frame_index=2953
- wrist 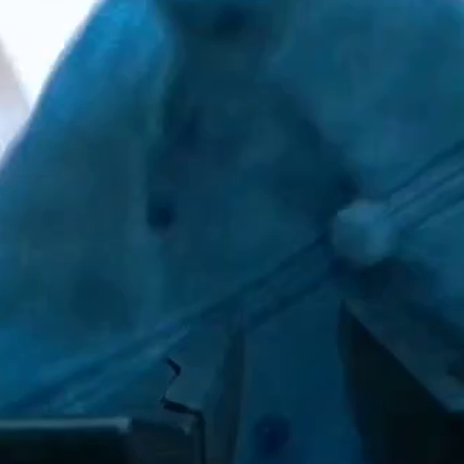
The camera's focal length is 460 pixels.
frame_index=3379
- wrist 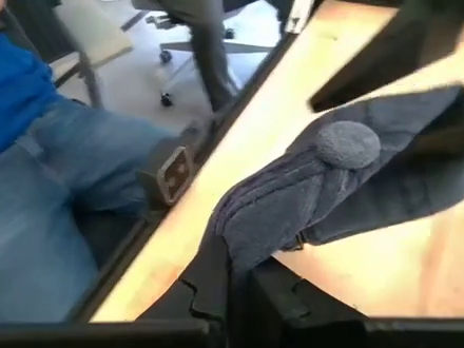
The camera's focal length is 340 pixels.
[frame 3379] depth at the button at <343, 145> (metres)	0.10
